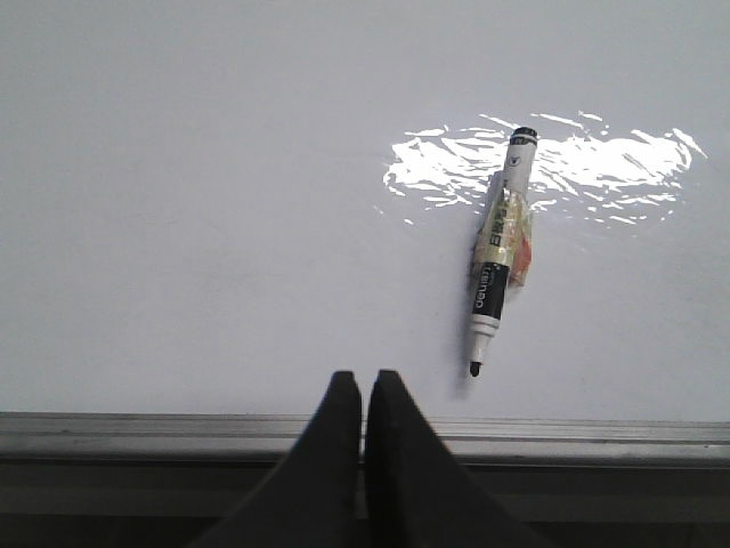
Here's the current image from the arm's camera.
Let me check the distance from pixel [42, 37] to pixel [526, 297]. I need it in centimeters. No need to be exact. About 33 cm apart.
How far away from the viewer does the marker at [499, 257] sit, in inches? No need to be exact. Maybe 11 in.
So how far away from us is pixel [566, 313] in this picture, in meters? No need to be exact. Roughly 0.30 m from the viewpoint.
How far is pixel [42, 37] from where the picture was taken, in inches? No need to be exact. It's about 14 in away.
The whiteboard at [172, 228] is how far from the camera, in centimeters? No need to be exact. 31 cm, roughly.
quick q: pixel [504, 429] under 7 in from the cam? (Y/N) N.
